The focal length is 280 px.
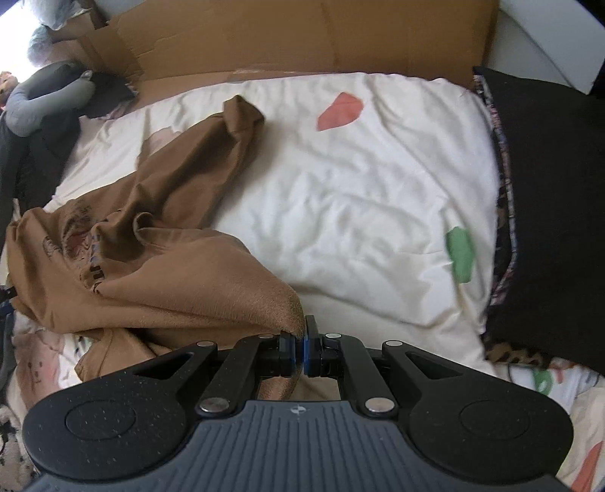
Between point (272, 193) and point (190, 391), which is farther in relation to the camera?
point (272, 193)

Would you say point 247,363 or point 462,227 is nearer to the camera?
point 247,363

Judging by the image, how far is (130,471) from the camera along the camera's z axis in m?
0.032

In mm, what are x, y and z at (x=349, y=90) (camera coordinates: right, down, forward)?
(69, -242, 348)

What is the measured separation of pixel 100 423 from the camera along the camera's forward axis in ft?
0.137

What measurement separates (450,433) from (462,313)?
20.1cm

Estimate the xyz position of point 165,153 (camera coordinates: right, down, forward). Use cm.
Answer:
(-17.2, -13.4, 30.9)

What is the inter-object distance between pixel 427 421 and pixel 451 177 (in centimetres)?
29.6

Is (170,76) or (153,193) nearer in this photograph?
(153,193)

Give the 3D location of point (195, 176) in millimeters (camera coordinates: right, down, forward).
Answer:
(-128, -100, 314)

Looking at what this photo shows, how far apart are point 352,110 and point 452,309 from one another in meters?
0.278

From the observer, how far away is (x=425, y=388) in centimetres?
6.0

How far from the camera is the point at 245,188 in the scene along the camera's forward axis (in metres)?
0.327

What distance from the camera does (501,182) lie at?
21.7cm

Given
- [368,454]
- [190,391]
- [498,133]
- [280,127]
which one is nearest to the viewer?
[368,454]

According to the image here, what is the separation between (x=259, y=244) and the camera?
0.297 m

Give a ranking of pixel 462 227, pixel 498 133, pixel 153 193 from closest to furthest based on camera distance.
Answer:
1. pixel 498 133
2. pixel 462 227
3. pixel 153 193

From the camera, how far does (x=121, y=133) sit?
43.0 cm

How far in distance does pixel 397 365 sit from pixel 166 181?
31.9 cm

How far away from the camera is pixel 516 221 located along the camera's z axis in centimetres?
17.3

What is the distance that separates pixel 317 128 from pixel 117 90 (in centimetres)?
56.1

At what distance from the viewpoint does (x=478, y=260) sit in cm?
23.7

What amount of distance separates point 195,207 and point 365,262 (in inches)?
7.86
